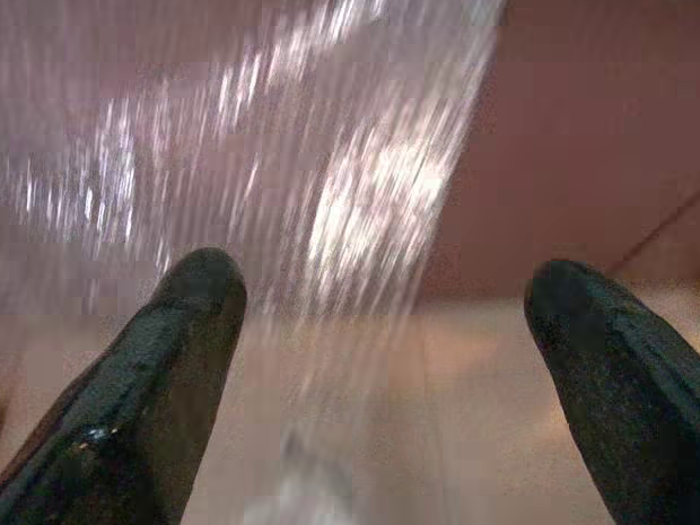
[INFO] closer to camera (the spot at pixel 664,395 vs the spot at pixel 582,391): The spot at pixel 664,395
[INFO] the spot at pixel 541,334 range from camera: 98 mm
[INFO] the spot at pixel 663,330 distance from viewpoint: 70 mm
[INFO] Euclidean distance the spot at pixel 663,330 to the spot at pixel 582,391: 19 mm
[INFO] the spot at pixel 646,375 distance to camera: 65 mm
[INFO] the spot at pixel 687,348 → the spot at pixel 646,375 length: 8 mm
